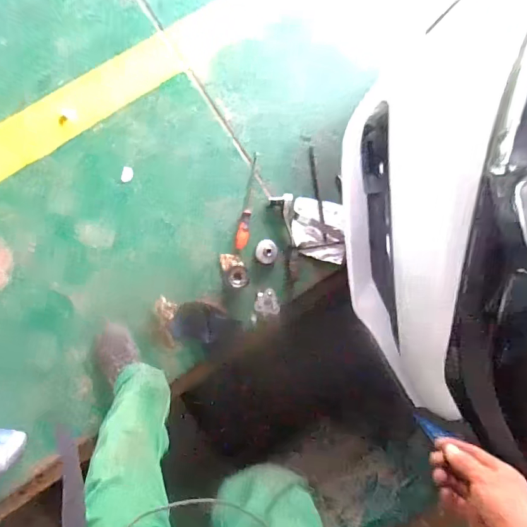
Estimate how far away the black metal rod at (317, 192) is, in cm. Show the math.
Edge pixels: (309, 145), (324, 240)
True span ≈ 28.3 cm
Span in the image = √((324 - 309)² + (240 - 145)²) = 96 px
Focal length ≈ 410 px
Depth = focal length × true span / span in the image = 410 × 28.3 / 96 = 120.9 cm
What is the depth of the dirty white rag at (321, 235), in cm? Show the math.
Edge pixels: (317, 200), (317, 260)
True span ≈ 18.0 cm
Span in the image = 260 - 200 = 60 px
Depth = focal length × true span / span in the image = 410 × 18.0 / 60 = 123.0 cm
